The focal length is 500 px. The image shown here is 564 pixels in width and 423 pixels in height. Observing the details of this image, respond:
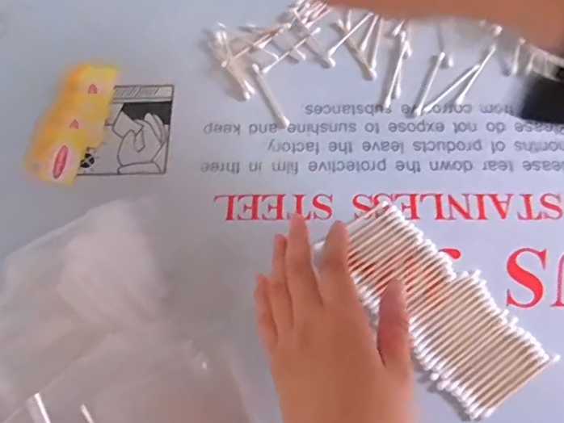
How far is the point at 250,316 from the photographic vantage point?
14.68 inches

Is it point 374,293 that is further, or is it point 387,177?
point 387,177

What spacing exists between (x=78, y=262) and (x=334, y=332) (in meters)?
0.20

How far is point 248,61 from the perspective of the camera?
0.46 m

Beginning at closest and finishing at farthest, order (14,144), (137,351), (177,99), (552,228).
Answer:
(137,351), (552,228), (177,99), (14,144)

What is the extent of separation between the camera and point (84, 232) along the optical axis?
0.39 meters

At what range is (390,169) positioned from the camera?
41.8cm

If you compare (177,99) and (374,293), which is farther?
(177,99)

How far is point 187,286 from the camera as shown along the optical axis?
0.38 metres

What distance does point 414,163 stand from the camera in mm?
419

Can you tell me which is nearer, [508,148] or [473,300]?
[473,300]

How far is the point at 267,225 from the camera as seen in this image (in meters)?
0.40

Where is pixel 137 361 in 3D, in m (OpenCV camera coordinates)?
(-0.101, 0.105, 0.355)

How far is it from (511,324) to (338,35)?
28.7 cm

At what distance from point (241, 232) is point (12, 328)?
179 mm

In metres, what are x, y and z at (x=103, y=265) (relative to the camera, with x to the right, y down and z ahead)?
(-0.133, 0.040, 0.378)

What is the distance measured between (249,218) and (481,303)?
186 millimetres

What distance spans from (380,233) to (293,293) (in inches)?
3.94

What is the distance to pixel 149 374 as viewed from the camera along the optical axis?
35.3cm

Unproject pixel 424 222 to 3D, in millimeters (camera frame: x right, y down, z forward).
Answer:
(113, 9, 398)

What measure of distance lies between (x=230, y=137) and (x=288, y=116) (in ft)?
0.17

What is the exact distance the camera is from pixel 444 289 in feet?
1.23

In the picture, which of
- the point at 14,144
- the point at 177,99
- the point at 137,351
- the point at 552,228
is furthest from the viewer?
the point at 14,144
